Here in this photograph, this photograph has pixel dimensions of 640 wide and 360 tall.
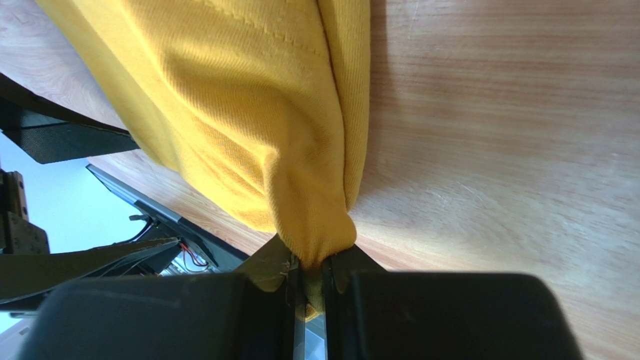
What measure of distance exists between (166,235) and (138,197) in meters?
0.095

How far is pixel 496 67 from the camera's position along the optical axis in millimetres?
71

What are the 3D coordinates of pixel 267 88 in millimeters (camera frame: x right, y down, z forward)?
(-16, -30, 106)

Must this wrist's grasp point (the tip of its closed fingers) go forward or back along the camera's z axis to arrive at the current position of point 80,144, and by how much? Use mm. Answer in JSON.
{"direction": "forward", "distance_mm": 85}

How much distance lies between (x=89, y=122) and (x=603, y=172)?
0.275 meters

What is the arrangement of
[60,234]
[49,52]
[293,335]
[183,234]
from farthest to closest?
[60,234], [183,234], [49,52], [293,335]

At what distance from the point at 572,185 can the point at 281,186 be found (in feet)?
0.261

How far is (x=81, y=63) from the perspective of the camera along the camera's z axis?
0.236 m

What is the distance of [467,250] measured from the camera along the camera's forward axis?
123 millimetres

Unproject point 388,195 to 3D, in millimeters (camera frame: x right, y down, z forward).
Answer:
(29, 7, 129)

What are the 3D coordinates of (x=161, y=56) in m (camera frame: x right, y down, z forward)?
(-0.056, -0.044, 0.116)

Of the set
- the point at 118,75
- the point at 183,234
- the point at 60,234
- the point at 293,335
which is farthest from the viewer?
the point at 60,234

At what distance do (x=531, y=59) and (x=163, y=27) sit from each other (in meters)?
0.111

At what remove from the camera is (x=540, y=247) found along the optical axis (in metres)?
0.100

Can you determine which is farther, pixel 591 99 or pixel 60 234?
pixel 60 234

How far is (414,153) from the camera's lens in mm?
104

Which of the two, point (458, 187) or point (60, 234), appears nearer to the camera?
point (458, 187)

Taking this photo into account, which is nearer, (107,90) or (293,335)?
(293,335)

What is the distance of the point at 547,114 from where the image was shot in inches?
2.83

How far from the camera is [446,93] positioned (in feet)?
0.272

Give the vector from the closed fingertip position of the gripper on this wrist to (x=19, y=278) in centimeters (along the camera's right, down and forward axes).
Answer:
(-13.8, 3.0, 0.0)

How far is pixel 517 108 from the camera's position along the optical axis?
7.5 cm

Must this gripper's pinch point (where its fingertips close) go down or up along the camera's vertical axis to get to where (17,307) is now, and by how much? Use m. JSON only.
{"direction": "down", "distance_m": 0.047}

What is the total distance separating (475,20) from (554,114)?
0.027 m

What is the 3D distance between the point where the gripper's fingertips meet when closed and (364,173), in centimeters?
3.5

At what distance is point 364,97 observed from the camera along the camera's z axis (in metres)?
0.098

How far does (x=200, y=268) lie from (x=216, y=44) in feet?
1.736
